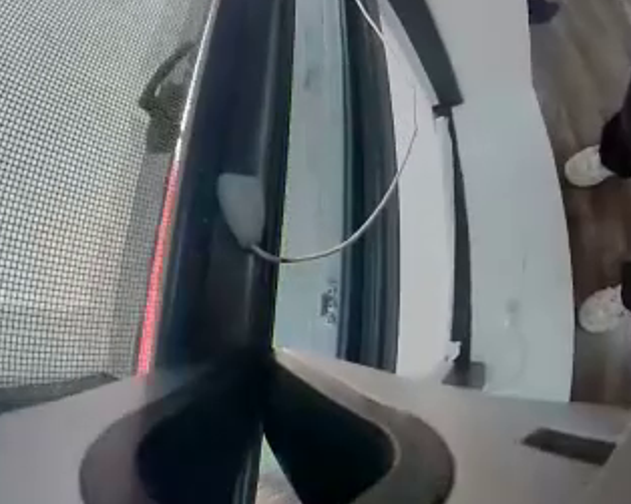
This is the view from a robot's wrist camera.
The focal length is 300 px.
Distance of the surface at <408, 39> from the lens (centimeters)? The camera is 73.8 cm from the surface at <408, 39>.
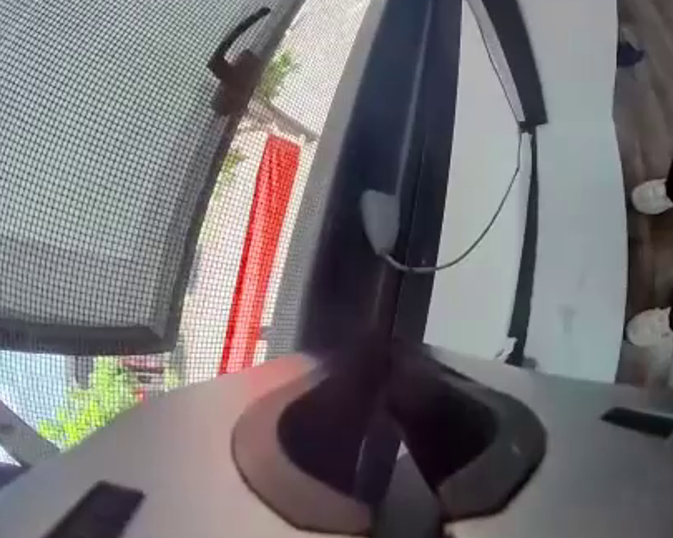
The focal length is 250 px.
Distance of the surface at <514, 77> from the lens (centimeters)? The camera is 51.8 cm from the surface at <514, 77>.
